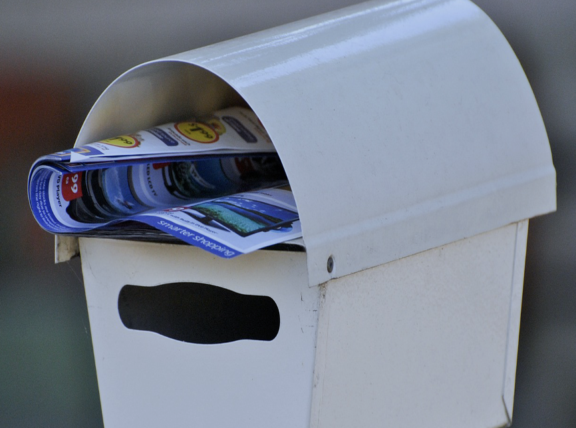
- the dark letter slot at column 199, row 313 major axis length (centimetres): 11.6
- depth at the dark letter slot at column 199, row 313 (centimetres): 74.5
